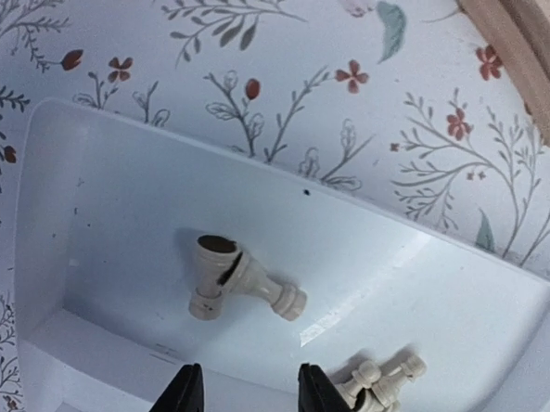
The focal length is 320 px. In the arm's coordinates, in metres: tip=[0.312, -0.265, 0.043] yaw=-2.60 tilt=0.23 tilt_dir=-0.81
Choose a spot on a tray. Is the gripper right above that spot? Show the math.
Tray: at (95, 186)
Where the gripper would land: (256, 320)
Error right in the picture ~ -0.068 m
Error up in the picture ~ 0.058 m
Picture right, in the arm's axes = (cos(yaw), sin(yaw)) = (cos(-2.60), sin(-2.60)) = (-0.857, -0.516)
Picture up, in the arm's axes = (-sin(yaw), cos(yaw)) = (0.516, -0.857)
Move = error right * picture right + error up * picture up = -0.068 * (-0.857, -0.516) + 0.058 * (0.516, -0.857) = (0.088, -0.015) m
Goal = tip + move = (0.312, -0.265) + (0.088, -0.015) = (0.400, -0.280) m
Distance to move = sqrt(0.088**2 + (-0.015)**2) = 0.089 m
Lined up (within 0.02 m)? 0.089 >= 0.02, so no
